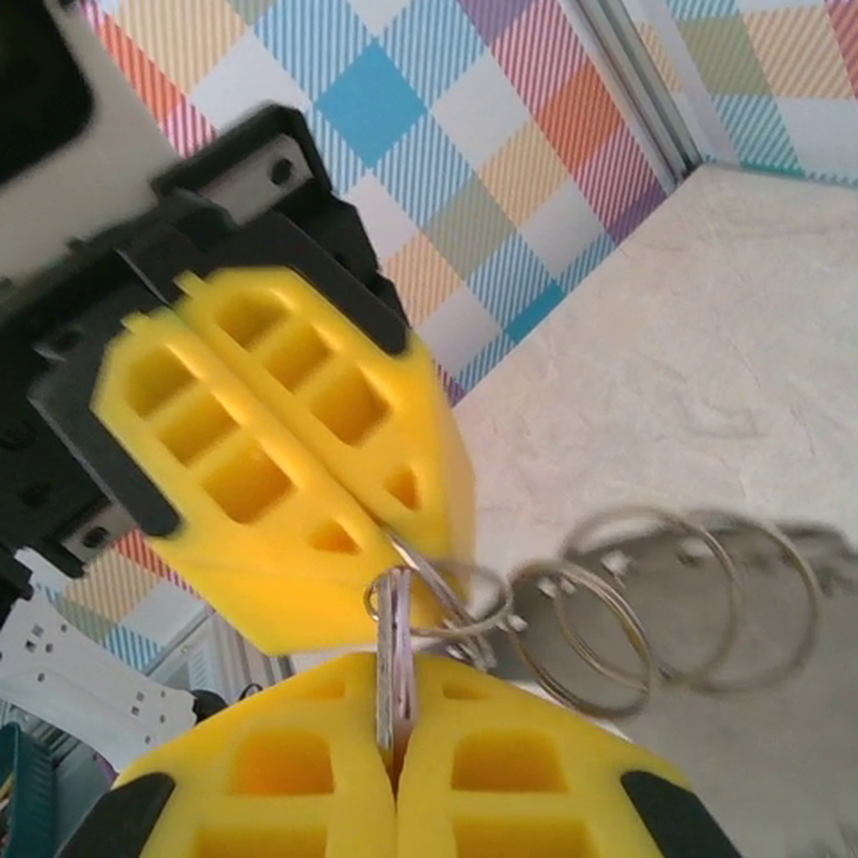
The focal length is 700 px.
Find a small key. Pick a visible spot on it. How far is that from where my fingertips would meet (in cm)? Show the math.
Where the fingertips would meet: pixel (394, 696), depth ≈ 9.3 cm
Small key: pixel (394, 590), depth ≈ 7.9 cm
Ahead = object depth - fingertip depth = 7.9 - 9.3 = -1.4 cm
Right of the fingertips ≈ 0.0 cm
Down from the fingertips ≈ -1.7 cm
Total distance = √(ahead² + right² + down²) = √((-1.4)² + 0.0² + (-1.7)²) = 2.2 cm
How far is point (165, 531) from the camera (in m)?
0.10
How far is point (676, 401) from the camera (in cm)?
61.6
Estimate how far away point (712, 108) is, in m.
0.74
